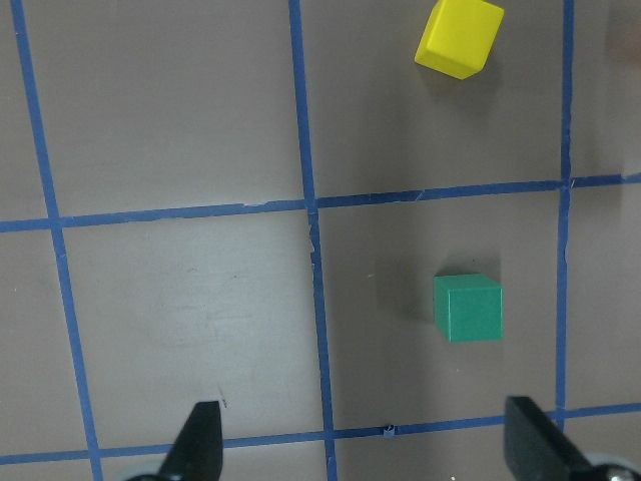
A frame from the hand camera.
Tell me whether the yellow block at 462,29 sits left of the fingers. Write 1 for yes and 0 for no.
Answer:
0
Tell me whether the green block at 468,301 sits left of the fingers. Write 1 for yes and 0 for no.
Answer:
0
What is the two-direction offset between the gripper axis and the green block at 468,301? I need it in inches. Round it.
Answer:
4 right, 1 down
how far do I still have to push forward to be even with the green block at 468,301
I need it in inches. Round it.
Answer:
10
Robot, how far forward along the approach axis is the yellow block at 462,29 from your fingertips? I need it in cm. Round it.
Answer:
23
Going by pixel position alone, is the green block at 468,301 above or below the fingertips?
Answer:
above
